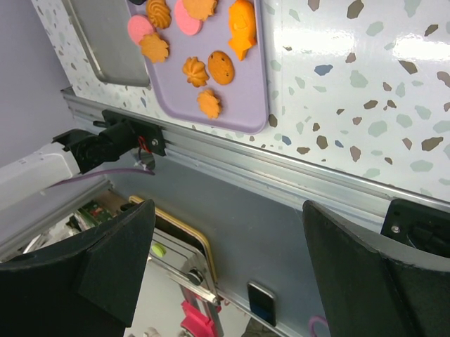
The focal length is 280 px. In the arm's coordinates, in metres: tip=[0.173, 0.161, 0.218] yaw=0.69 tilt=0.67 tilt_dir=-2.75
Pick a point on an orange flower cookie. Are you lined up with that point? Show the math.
Orange flower cookie: pixel (155, 48)
Where the gripper would land, going straight down: (355, 84)
Error right in the picture ≈ -0.279 m
Error up in the picture ≈ -0.007 m (as if seen from straight overhead; perspective puts the point's pixel above the landing spot)
Picture right, in the arm's axes = (cos(yaw), sin(yaw)) = (cos(0.69), sin(0.69)) = (0.771, 0.637)
Picture up, in the arm's axes = (-sin(yaw), cos(yaw)) = (-0.637, 0.771)
Move = error right × picture right + error up × picture up = -0.279 × (0.771, 0.637) + (-0.007) × (-0.637, 0.771) = (-0.211, -0.183) m
Goal = tip + move = (0.173, 0.161) + (-0.211, -0.183) = (-0.038, -0.022) m
Length of the move = √((-0.211)² + (-0.183)²) = 0.279 m
Lined up (within 0.02 m)? 0.279 ≥ 0.02, so no
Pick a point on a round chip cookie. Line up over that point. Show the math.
Round chip cookie: pixel (221, 68)
Where the gripper would land, going straight down: (355, 84)
Error right in the picture ≈ -0.167 m
Error up in the picture ≈ -0.015 m (as if seen from straight overhead; perspective puts the point's pixel above the landing spot)
Picture right, in the arm's axes = (cos(yaw), sin(yaw)) = (cos(0.69), sin(0.69)) = (0.771, 0.637)
Picture up, in the arm's axes = (-sin(yaw), cos(yaw)) = (-0.637, 0.771)
Move = error right × picture right + error up × picture up = -0.167 × (0.771, 0.637) + (-0.015) × (-0.637, 0.771) = (-0.119, -0.118) m
Goal = tip + move = (0.173, 0.161) + (-0.119, -0.118) = (0.054, 0.043) m
Length of the move = √((-0.119)² + (-0.118)²) = 0.168 m
Lined up before moving (within 0.02 m)? 0.168 ≥ 0.02, so no
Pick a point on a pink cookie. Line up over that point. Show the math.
Pink cookie: pixel (139, 26)
Where the gripper would land, going straight down: (355, 84)
Error right in the picture ≈ -0.310 m
Error up in the picture ≈ 0.020 m
Picture right, in the arm's axes = (cos(yaw), sin(yaw)) = (cos(0.69), sin(0.69)) = (0.771, 0.637)
Picture up, in the arm's axes = (-sin(yaw), cos(yaw)) = (-0.637, 0.771)
Move = error right × picture right + error up × picture up = -0.310 × (0.771, 0.637) + 0.020 × (-0.637, 0.771) = (-0.252, -0.182) m
Goal = tip + move = (0.173, 0.161) + (-0.252, -0.182) = (-0.079, -0.021) m
Length of the move = √((-0.252)² + (-0.182)²) = 0.311 m
Lined up before moving (within 0.02 m)? 0.311 ≥ 0.02, so no
